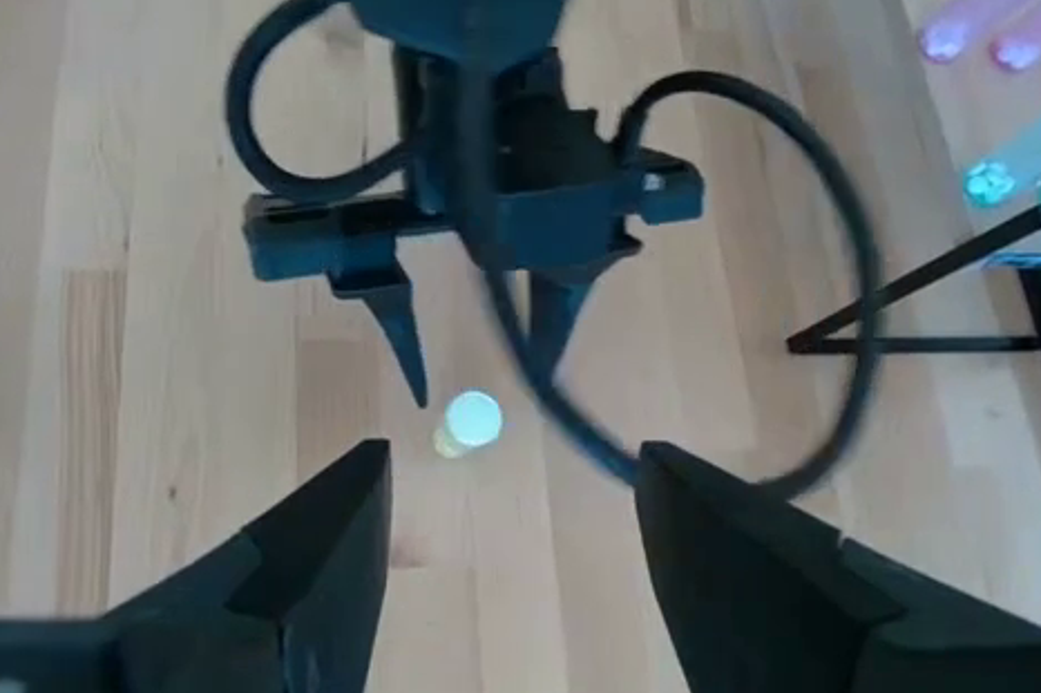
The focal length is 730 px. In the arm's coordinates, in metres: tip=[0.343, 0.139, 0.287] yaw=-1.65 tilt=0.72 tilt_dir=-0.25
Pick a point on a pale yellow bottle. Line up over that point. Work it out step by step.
Pale yellow bottle: at (472, 425)
Where the gripper would land: (379, 576)
Offset right in the picture: about 0.040 m
Offset up in the picture: about 0.069 m
Picture right, in the arm's axes = (cos(yaw), sin(yaw)) = (cos(-1.65), sin(-1.65)) = (-0.079, -0.997)
Picture up, in the arm's axes = (-sin(yaw), cos(yaw)) = (0.997, -0.079)
Move = offset right * picture right + offset up * picture up = 0.040 * (-0.079, -0.997) + 0.069 * (0.997, -0.079) = (0.066, -0.045) m
Goal = tip + move = (0.343, 0.139) + (0.066, -0.045) = (0.409, 0.094) m
Distance to move = sqrt(0.066^2 + (-0.045)^2) = 0.080 m
Lined up before the move (within 0.02 m)? 0.080 >= 0.02, so no
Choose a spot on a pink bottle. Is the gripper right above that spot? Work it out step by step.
Pink bottle: at (992, 10)
Where the gripper would land: (379, 576)
Offset right in the picture: about 0.277 m
Offset up in the picture: about 0.258 m
Picture right, in the arm's axes = (cos(yaw), sin(yaw)) = (cos(-1.65), sin(-1.65)) = (-0.079, -0.997)
Picture up, in the arm's axes = (-sin(yaw), cos(yaw)) = (0.997, -0.079)
Move = offset right * picture right + offset up * picture up = 0.277 * (-0.079, -0.997) + 0.258 * (0.997, -0.079) = (0.235, -0.297) m
Goal = tip + move = (0.343, 0.139) + (0.235, -0.297) = (0.578, -0.158) m
Distance to move = sqrt(0.235^2 + (-0.297)^2) = 0.379 m
Lined up (within 0.02 m)? 0.379 >= 0.02, so no
